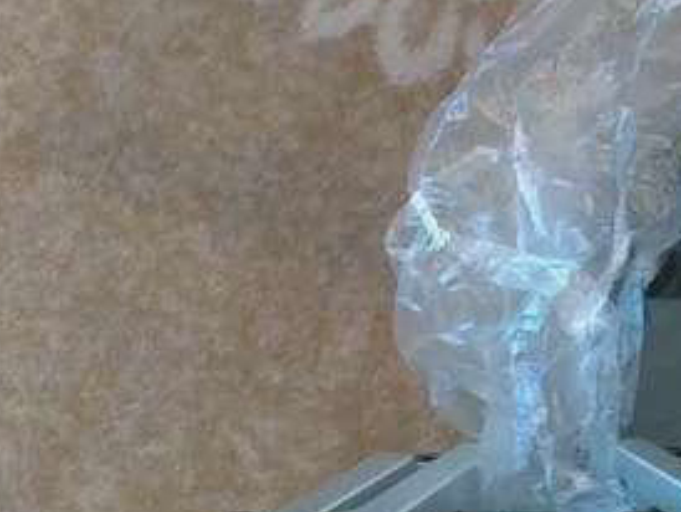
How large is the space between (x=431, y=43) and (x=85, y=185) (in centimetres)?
18.1

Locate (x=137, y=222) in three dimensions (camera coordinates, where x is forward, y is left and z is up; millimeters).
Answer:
(471, 92, 16)

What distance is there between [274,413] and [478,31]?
0.22m

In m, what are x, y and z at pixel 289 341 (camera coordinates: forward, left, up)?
(0.457, 0.022, -0.039)

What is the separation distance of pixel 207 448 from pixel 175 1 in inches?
8.67

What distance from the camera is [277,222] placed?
1.548 ft

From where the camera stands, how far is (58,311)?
0.46 meters

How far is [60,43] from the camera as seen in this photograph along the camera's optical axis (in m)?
0.49

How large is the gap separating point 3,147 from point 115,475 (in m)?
0.16

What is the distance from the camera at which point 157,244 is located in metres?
0.47

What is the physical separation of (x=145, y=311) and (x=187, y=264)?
28 millimetres

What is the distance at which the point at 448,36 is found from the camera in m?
0.50

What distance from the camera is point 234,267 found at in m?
0.47

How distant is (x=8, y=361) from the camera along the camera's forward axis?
45.3 cm

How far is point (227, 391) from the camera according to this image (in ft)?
1.48

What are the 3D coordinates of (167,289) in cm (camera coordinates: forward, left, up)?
(46.3, 7.7, -1.5)

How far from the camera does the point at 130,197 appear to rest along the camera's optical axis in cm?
47.3
